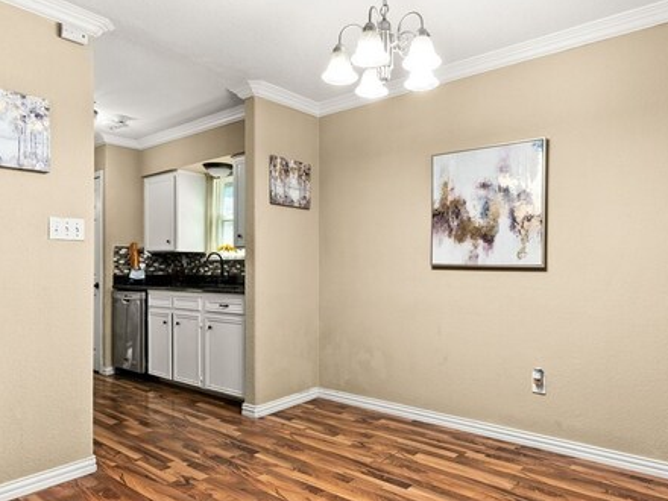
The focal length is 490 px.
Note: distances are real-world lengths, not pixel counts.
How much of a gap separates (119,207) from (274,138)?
2.29m

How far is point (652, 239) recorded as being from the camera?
2434 mm

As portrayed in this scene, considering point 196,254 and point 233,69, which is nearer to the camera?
point 233,69

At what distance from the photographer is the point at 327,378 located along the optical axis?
3960 millimetres

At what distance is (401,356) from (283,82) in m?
2.16

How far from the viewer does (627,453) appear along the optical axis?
2.48 metres

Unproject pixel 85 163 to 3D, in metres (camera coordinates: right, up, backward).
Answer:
(-1.31, 0.46, -2.69)

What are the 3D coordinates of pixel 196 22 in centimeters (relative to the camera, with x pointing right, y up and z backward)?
(-74, 124, -274)

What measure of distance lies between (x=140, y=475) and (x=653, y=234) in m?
2.95

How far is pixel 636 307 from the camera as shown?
97.3 inches

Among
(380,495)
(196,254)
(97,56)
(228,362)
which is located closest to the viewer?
(380,495)

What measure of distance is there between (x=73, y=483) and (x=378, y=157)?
2.75 m

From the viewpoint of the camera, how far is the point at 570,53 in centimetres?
276

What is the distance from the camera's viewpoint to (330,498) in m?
2.25

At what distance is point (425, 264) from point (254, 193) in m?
1.34

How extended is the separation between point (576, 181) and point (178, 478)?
106 inches

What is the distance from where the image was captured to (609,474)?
2412 mm

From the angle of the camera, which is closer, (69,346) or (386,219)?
(69,346)

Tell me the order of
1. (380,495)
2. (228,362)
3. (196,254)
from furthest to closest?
(196,254) → (228,362) → (380,495)

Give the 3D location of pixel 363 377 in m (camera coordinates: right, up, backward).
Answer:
(0.24, -0.98, -3.71)

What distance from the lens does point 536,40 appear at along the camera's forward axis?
9.26 ft

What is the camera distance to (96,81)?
12.1 feet

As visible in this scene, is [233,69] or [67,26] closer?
[67,26]
